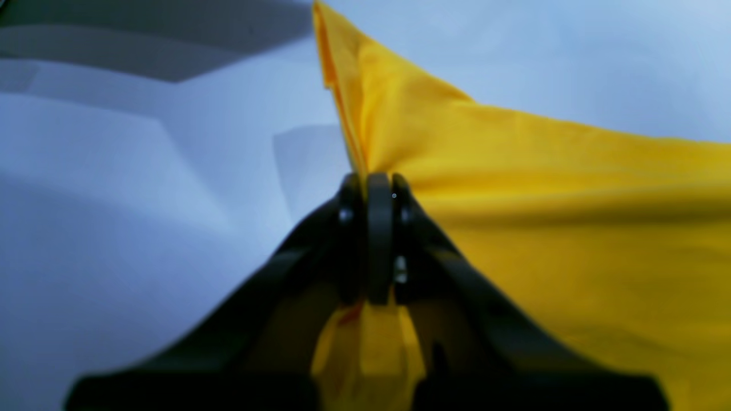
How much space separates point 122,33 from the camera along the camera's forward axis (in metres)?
0.234

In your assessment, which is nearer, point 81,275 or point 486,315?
point 486,315

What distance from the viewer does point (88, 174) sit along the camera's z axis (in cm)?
20.0

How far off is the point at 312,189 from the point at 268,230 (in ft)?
0.113

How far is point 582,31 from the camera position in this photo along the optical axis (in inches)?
7.86

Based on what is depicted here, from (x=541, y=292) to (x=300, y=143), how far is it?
0.516 ft

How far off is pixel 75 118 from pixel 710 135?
0.404 meters

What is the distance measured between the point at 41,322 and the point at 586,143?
1.060 ft

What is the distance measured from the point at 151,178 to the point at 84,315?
0.281 feet

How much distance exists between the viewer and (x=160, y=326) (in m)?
0.168

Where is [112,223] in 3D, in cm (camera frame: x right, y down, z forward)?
(-15.9, 0.9, 18.8)

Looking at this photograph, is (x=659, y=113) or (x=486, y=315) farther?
(x=659, y=113)

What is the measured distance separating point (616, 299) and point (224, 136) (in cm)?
23.7

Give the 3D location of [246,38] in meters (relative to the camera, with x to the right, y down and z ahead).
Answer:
(-0.090, -0.123, 0.222)

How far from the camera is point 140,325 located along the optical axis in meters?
0.169

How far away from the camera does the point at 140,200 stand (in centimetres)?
19.1

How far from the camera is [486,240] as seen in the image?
15.8 centimetres

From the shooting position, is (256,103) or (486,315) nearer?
(486,315)

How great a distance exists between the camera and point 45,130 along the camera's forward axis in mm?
213

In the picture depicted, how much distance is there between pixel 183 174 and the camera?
0.636 feet

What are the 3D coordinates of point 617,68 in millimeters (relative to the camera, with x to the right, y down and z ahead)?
(152, -87, 190)
